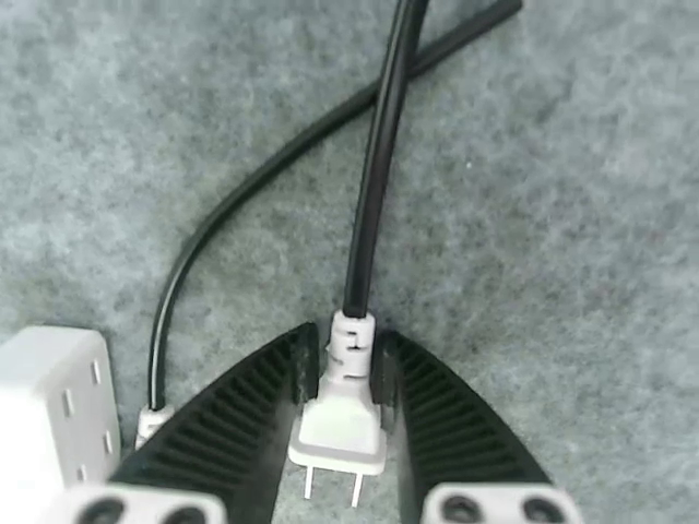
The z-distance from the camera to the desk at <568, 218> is 11 cm.
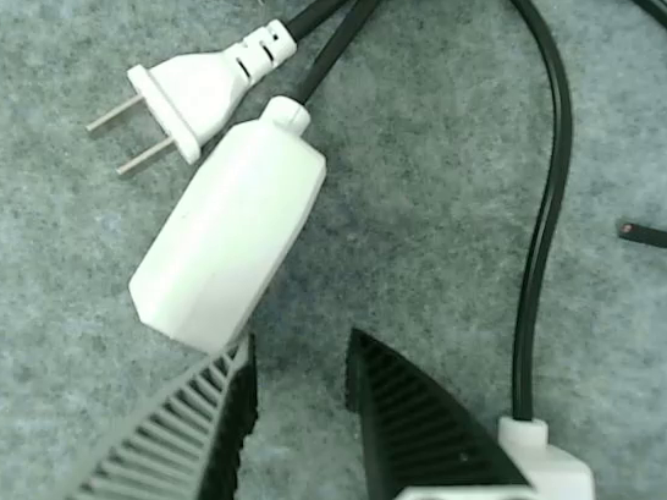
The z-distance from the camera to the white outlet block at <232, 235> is 11 cm.
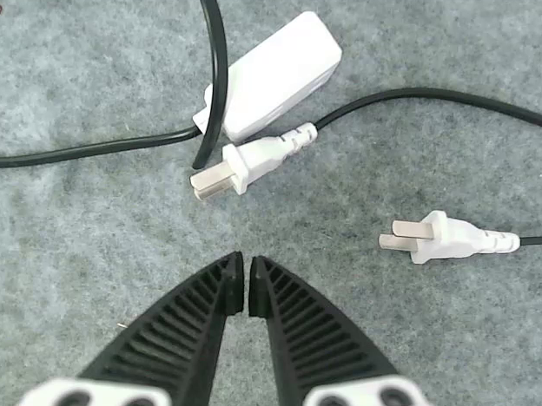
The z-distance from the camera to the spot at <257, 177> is 15 cm.
